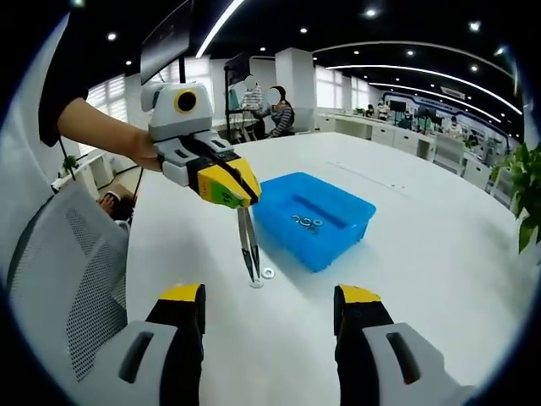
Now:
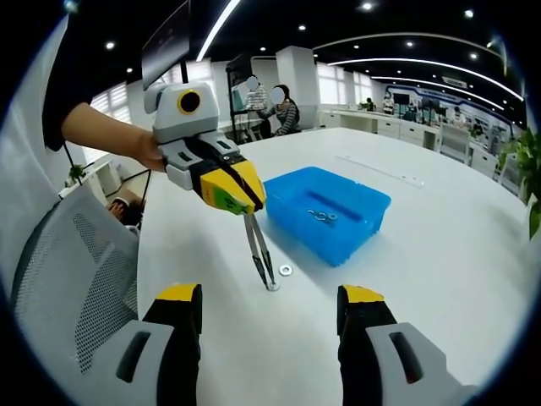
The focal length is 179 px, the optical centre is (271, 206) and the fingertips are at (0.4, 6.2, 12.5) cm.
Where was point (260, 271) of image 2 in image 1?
[248, 264]
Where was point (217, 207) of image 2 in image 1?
[213, 202]
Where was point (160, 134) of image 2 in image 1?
[155, 132]
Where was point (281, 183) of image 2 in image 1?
[269, 188]
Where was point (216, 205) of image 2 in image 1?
[213, 200]
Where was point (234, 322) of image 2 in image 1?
[221, 318]
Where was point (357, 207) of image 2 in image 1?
[343, 215]
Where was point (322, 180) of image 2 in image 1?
[309, 186]
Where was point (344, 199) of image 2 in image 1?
[330, 206]
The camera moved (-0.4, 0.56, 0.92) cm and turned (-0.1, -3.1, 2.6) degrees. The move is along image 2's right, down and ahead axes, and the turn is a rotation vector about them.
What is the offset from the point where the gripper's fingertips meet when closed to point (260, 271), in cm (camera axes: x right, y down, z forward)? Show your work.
Match in image 1: (248, 264)
Lens distortion: small
With the camera's turn undone = (248, 264) rotated by (0.1, 3.1, -2.6) degrees = (260, 264)
Disparity in y = 264 − 271 = -7 px, too small to triangulate
Depth ≈ 15.9 cm
Right of the camera ≈ -1.0 cm
Down from the camera ≈ 6.0 cm
From the fingertips = (right, down, depth) − fingertips = (-1.0, 6.0, 15.9) − (0.4, 6.2, 12.5) = (-1.4, -0.2, 3.4) cm
Between the fingers? no
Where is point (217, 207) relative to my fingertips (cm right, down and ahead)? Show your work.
Match in image 1: (213, 202)
Lens distortion: small
With the camera's turn undone = (213, 202) rotated by (0.1, 3.1, -2.6) degrees = (223, 204)
Disparity in x = 223 − 217 = 6 px, too small to triangulate
Depth ≈ 14.0 cm
Right of the camera = (x − centre x) × depth ÷ focal length = (217 − 271) × 14.0 ÷ 179 = -4.2 cm
Down from the camera = (y − centre y) × depth ÷ focal length = (207 − 206) × 14.0 ÷ 179 = 0.1 cm
From the fingertips = (right, down, depth) − fingertips = (-4.2, 0.1, 14.0) − (0.4, 6.2, 12.5) = (-4.6, -6.1, 1.5) cm
Between the fingers? no
